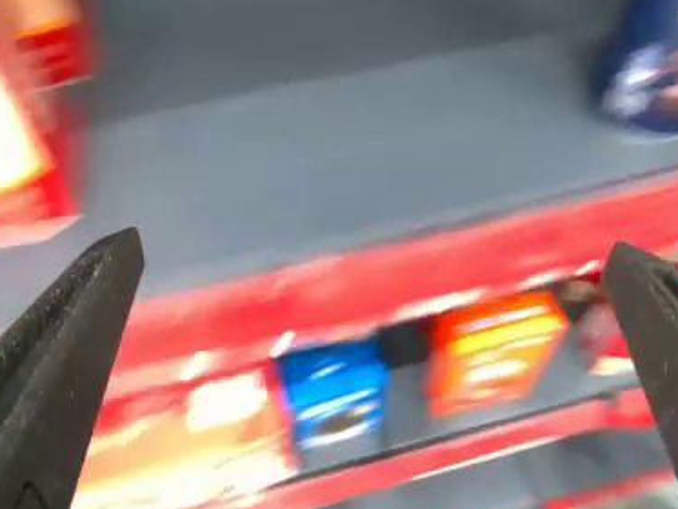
Q: Quick check: how far is the point at [569, 239] from the point at [513, 400], in cm?
A: Somewhere around 43.5 cm.
Q: I'd like the distance from the camera to the point at [466, 440]. (Unit: cm)
A: It's 68.5 cm away.
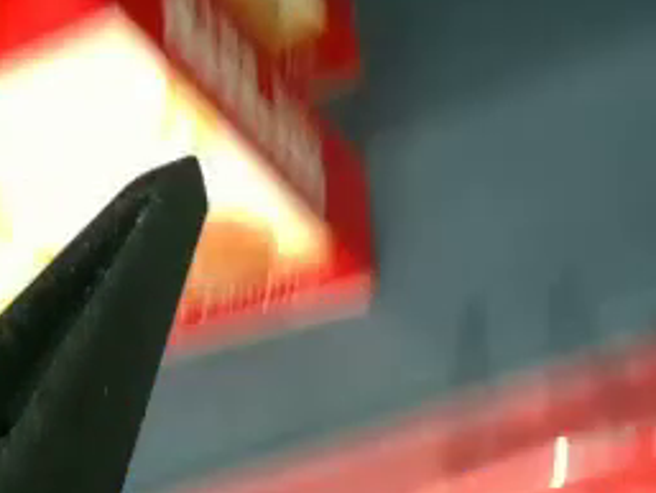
Q: Quick check: how far is the point at [460, 348] from the point at [305, 394], in cm?
A: Somewhere around 6.7 cm.
Q: I'd like the distance from the camera to the point at [567, 264]. (Unit: cm)
A: It's 31.7 cm away.
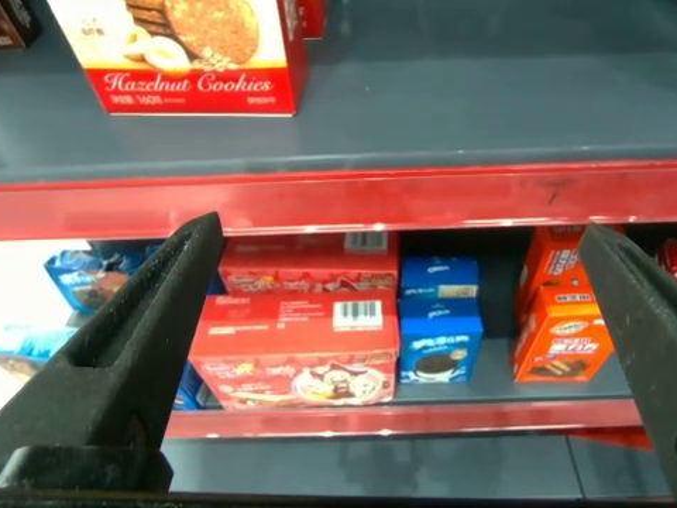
Q: Quick check: how far is the point at [491, 196] from the point at [315, 249], in cm?
A: Somewhere around 31.9 cm.
Q: I'd like the distance from the camera to the point at [491, 196]. (Unit: cm)
A: It's 29.9 cm away.
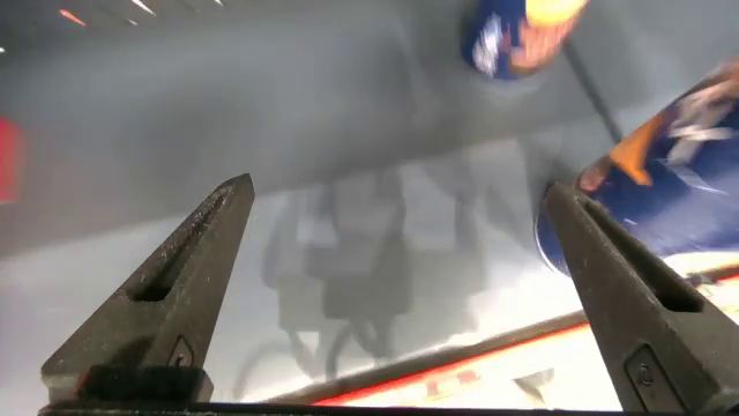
Q: Quick check: how far is the point at [646, 372] from the point at [411, 307], in cm?
A: Somewhere around 17.2 cm.
Q: I'd like the distance from the camera to the point at [411, 307]. (Unit: cm)
A: It's 24.7 cm away.
